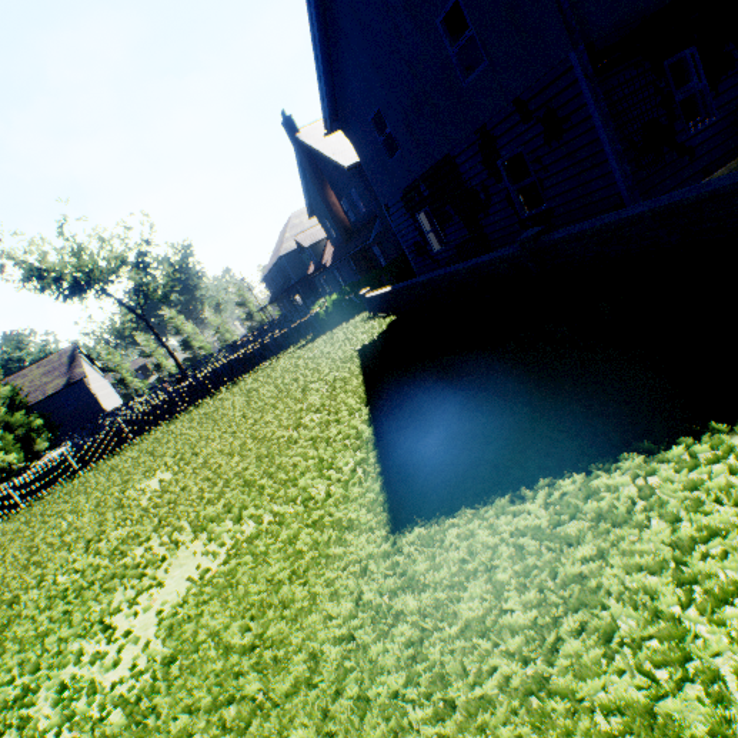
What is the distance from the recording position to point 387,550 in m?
3.64

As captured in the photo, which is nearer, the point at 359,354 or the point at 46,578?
the point at 46,578

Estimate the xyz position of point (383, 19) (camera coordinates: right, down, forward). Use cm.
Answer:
(40, -947, 1253)

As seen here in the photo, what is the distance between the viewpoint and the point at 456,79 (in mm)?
11454

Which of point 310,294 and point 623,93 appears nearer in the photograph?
point 623,93

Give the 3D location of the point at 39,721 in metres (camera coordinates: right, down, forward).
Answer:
(-2.90, 3.11, 4.02)

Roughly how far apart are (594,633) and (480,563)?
87 centimetres

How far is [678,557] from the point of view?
2.28 meters

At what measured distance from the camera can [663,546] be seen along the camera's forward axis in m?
2.37

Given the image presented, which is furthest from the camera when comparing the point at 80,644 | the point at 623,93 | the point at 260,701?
the point at 623,93

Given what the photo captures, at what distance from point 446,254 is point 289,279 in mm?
41403

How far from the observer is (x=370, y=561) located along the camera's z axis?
141 inches

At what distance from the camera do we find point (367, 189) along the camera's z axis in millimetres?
26492

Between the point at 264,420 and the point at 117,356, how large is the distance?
236 feet

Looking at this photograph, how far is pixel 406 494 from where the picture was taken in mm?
4255

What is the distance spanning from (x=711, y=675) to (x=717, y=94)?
1247 cm

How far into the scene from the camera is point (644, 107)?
9.24m

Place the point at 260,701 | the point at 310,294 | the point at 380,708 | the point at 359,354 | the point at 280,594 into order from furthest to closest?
the point at 310,294
the point at 359,354
the point at 280,594
the point at 260,701
the point at 380,708

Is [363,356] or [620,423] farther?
[363,356]

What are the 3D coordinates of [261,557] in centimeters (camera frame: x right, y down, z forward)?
(-103, 182, 440)

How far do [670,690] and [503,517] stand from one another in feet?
4.86

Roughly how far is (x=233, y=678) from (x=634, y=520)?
285 cm

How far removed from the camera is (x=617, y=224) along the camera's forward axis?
6.80 meters
